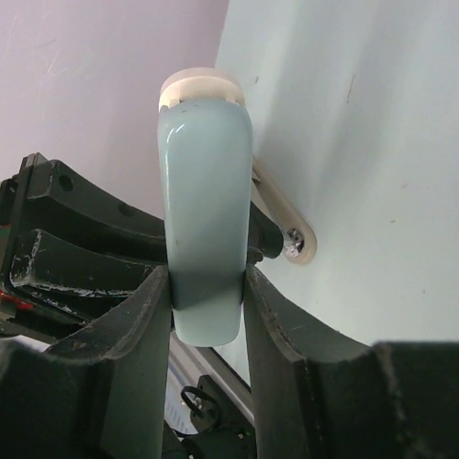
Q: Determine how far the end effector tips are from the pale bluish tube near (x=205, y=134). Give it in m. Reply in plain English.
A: Distance from the claw tips to the pale bluish tube near (x=205, y=134) is estimated at 0.066 meters.
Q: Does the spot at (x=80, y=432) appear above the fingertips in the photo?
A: No.
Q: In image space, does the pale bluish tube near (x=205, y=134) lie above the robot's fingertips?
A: Yes.
